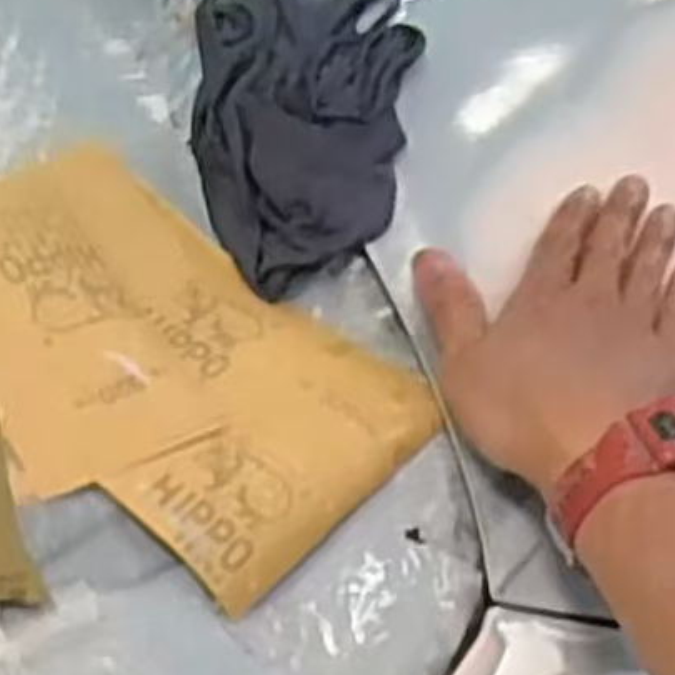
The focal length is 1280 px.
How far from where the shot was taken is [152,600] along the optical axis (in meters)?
0.486

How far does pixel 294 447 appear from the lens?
21.19 inches

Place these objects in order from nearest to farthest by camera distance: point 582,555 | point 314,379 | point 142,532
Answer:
point 582,555 → point 142,532 → point 314,379

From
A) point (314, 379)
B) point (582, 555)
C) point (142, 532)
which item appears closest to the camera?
point (582, 555)

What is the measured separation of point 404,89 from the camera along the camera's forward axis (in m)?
0.647

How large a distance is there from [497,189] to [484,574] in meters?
0.204

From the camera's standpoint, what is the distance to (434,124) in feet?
2.100

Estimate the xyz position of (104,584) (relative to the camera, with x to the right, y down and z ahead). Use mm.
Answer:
(-89, 94, 484)

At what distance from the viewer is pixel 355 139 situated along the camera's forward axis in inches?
23.91

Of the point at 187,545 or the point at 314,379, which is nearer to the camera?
the point at 187,545

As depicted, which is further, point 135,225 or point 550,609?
point 135,225

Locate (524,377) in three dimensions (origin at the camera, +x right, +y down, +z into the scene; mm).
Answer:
(76, 16, 516)

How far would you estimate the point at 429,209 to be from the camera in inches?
24.21

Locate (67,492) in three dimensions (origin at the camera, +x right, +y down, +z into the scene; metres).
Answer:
(-0.106, 0.061, 0.503)

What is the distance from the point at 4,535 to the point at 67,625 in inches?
1.67

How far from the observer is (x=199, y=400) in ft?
1.792

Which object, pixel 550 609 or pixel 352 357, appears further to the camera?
pixel 352 357

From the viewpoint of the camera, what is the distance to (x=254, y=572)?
0.508m

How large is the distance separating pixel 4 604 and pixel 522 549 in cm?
20.4

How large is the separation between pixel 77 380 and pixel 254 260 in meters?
0.115

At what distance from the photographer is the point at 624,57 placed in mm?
697

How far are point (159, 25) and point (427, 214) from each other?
0.182 meters

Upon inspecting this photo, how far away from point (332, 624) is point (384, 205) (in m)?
0.201
